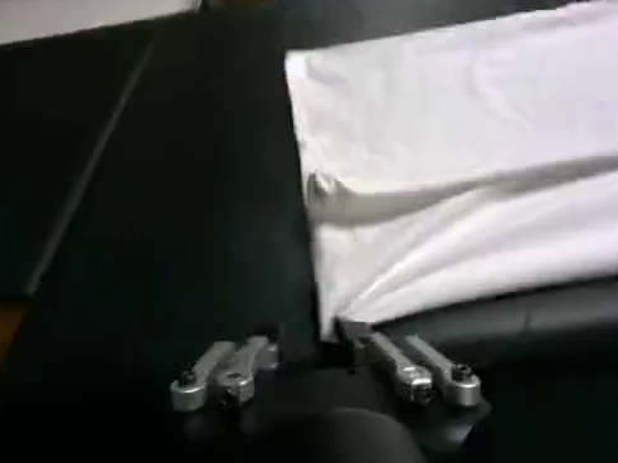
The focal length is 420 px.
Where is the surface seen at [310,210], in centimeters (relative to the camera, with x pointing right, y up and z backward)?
(0.1, 1.5, -30.9)

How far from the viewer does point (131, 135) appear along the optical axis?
422mm

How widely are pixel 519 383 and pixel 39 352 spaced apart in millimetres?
293

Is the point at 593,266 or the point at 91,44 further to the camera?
the point at 91,44

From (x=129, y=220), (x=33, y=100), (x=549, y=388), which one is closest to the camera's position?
(x=549, y=388)

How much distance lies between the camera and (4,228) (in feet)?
1.150

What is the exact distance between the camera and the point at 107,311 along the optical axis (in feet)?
0.926

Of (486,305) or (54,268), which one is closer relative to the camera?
(486,305)

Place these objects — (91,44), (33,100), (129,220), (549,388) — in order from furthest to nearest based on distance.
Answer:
(91,44) → (33,100) → (129,220) → (549,388)

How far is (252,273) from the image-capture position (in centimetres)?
28.9

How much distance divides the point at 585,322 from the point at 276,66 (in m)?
0.394

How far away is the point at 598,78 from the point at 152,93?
1.440 feet

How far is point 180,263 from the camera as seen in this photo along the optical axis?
30.2 cm

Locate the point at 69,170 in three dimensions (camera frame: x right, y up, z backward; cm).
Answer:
(-23.4, 6.0, -39.6)

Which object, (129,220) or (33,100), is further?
(33,100)

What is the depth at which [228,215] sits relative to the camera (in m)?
0.328

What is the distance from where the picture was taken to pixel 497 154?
0.988 feet

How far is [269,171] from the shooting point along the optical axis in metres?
0.356

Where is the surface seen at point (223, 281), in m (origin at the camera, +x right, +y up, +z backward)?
(-0.060, -0.034, -0.287)

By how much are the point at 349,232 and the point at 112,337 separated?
0.561ft

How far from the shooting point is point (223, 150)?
1.265 ft

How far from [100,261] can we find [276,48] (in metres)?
0.340

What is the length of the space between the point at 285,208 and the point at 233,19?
15.71 inches
